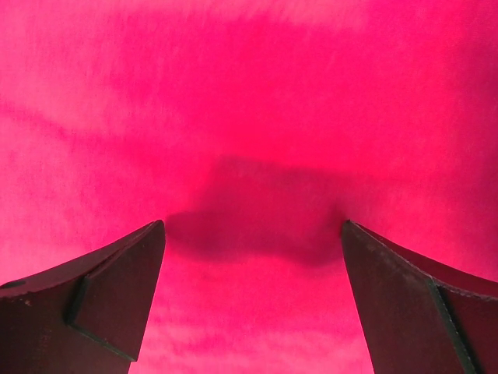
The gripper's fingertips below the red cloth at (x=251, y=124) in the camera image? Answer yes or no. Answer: Yes
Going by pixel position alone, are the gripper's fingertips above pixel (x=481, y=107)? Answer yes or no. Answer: No
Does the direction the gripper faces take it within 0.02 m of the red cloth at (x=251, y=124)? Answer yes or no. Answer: No
